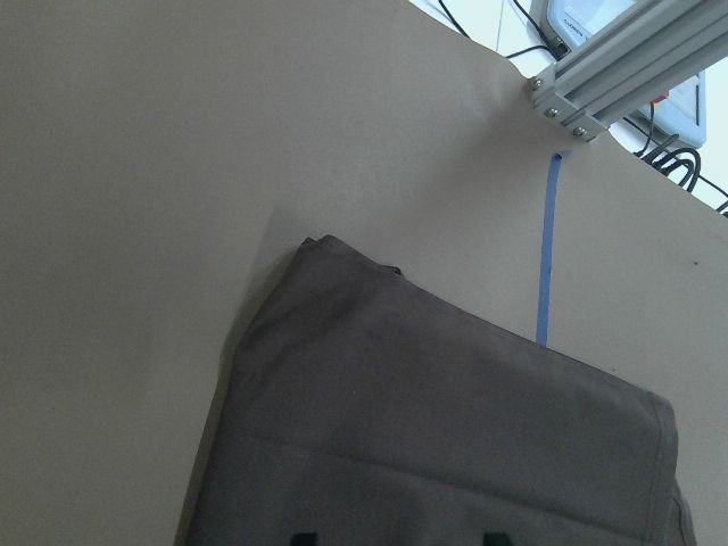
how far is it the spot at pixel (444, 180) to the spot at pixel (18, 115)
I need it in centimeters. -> 24.5 centimetres.
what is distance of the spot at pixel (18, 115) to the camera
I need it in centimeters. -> 24.1 centimetres.
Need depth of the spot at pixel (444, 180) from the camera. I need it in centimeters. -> 36.2 centimetres.
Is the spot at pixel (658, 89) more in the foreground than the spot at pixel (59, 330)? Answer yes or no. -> No.
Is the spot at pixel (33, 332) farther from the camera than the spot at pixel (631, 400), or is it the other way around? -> The spot at pixel (631, 400).
